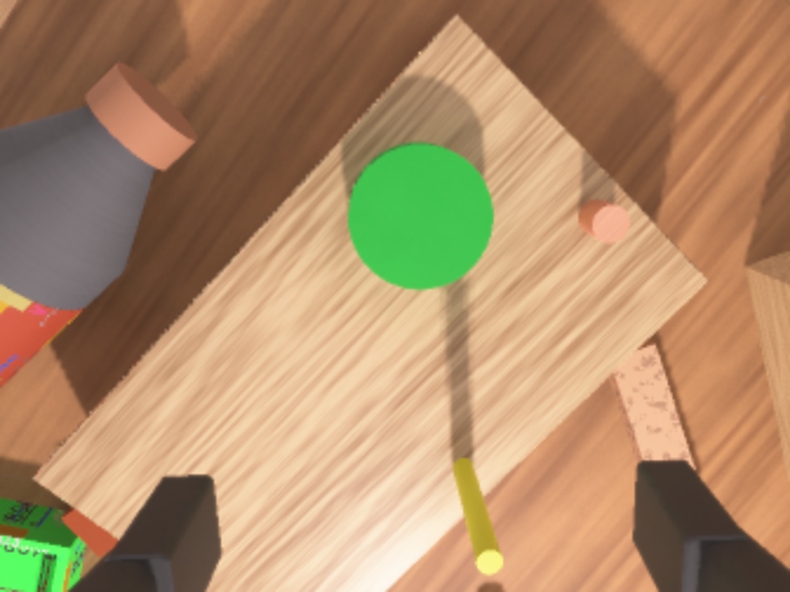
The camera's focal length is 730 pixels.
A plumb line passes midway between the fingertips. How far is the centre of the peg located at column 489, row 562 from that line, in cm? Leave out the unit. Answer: 4.3
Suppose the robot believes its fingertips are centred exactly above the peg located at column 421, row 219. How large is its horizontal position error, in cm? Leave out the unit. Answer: 4.5
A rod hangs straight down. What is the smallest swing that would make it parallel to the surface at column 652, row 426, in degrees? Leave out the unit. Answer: 90
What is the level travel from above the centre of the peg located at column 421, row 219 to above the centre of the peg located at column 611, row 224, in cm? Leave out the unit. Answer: 5.3
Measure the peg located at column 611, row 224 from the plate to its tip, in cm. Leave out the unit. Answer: 1.4
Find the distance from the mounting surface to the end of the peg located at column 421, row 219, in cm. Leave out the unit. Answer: 1.4
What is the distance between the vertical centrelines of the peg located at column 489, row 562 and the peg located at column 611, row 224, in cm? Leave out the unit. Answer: 9.0
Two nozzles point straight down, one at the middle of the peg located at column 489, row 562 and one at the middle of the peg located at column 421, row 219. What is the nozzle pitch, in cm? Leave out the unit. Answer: 8.4
